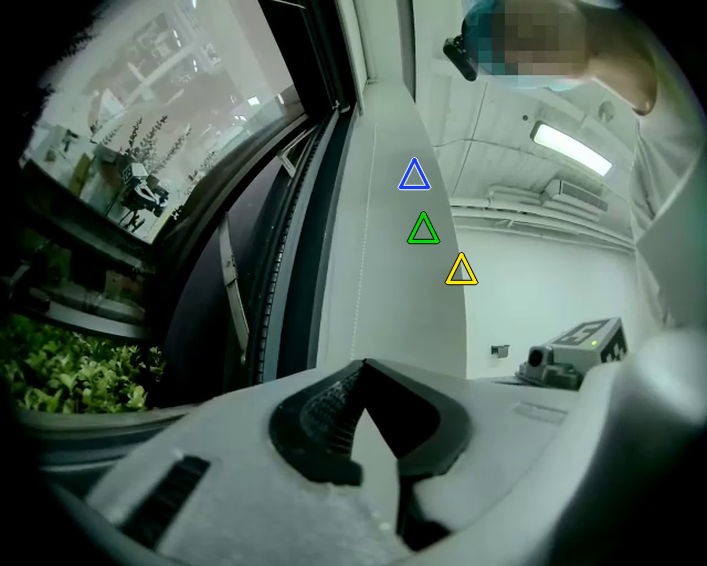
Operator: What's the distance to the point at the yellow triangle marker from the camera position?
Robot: Close to 245 millimetres.
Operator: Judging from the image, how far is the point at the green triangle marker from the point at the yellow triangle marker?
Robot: approx 97 millimetres
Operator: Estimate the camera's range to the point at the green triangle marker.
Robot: Roughly 280 millimetres.
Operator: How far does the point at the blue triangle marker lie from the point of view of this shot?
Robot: About 323 millimetres from the camera.
